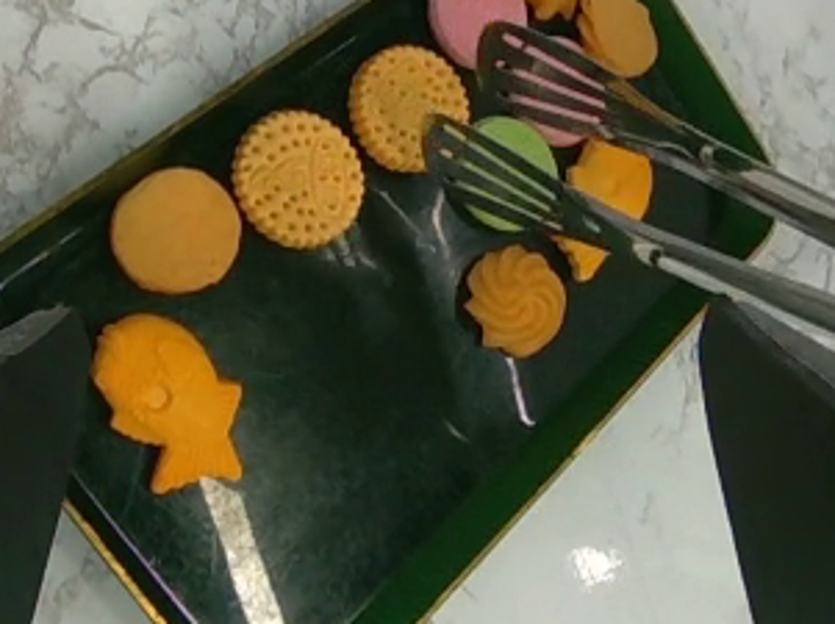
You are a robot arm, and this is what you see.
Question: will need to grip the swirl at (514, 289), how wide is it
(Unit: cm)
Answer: Approximately 3.6 cm.

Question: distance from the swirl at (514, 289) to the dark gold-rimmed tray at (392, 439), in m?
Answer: They're about 0.072 m apart.

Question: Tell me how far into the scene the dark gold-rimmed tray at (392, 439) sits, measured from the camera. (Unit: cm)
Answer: That's 38.8 cm.

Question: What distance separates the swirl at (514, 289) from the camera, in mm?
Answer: I'd say 408 mm.

